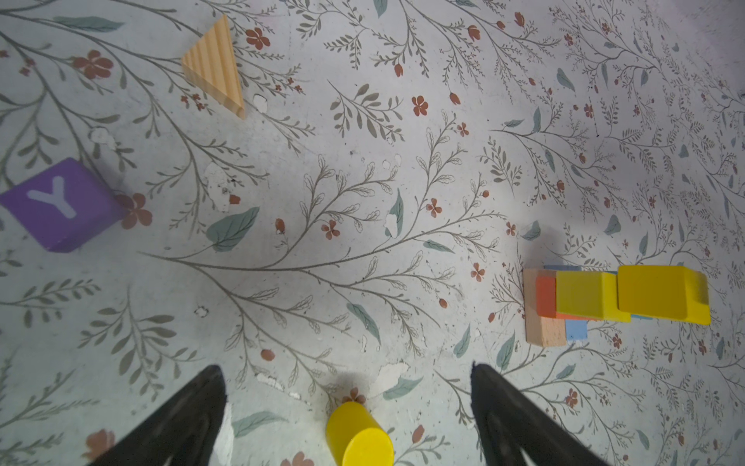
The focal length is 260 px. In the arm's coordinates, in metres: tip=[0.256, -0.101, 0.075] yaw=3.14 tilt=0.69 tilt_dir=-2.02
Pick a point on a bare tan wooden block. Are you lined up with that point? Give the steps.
Bare tan wooden block: pixel (210, 70)
Going straight down, the gripper lands at: (308, 335)
Gap right in the picture ≈ -0.061 m
Gap up in the picture ≈ 0.142 m
Picture right, in the arm's axes = (cos(yaw), sin(yaw)) = (cos(3.14), sin(3.14)) = (-1.000, 0.002)
Picture up, in the arm's axes = (-sin(yaw), cos(yaw)) = (-0.002, -1.000)
Move = gap right × picture right + gap up × picture up = -0.061 × (-1.000, 0.002) + 0.142 × (-0.002, -1.000) = (0.061, -0.142) m
New position = tip + move = (0.256, -0.101) + (0.061, -0.142) = (0.317, -0.243) m
Length of the move = √(0.061² + (-0.142)²) = 0.155 m
Lined up (within 0.02 m)? 0.155 ≥ 0.02, so no
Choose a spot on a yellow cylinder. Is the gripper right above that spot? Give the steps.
Yellow cylinder: pixel (361, 445)
Going straight down, the gripper lands at: (308, 335)
Gap right in the picture ≈ 0.022 m
Gap up in the picture ≈ -0.047 m
Picture right, in the arm's axes = (cos(yaw), sin(yaw)) = (cos(3.14), sin(3.14)) = (-1.000, 0.002)
Picture up, in the arm's axes = (-sin(yaw), cos(yaw)) = (-0.002, -1.000)
Move = gap right × picture right + gap up × picture up = 0.022 × (-1.000, 0.002) + (-0.047) × (-0.002, -1.000) = (-0.022, 0.047) m
New position = tip + move = (0.256, -0.101) + (-0.022, 0.047) = (0.234, -0.054) m
Length of the move = √((-0.022)² + 0.047²) = 0.052 m
Lined up (within 0.02 m)? 0.052 ≥ 0.02, so no
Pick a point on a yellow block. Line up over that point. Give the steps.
Yellow block: pixel (586, 290)
Going straight down, the gripper lands at: (308, 335)
Gap right in the picture ≈ 0.186 m
Gap up in the picture ≈ 0.023 m
Picture right, in the arm's axes = (cos(yaw), sin(yaw)) = (cos(3.14), sin(3.14)) = (-1.000, 0.002)
Picture up, in the arm's axes = (-sin(yaw), cos(yaw)) = (-0.002, -1.000)
Move = gap right × picture right + gap up × picture up = 0.186 × (-1.000, 0.002) + 0.023 × (-0.002, -1.000) = (-0.186, -0.023) m
New position = tip + move = (0.256, -0.101) + (-0.186, -0.023) = (0.070, -0.124) m
Length of the move = √((-0.186)² + (-0.023)²) = 0.187 m
Already lined up (within 0.02 m)? 0.187 ≥ 0.02, so no
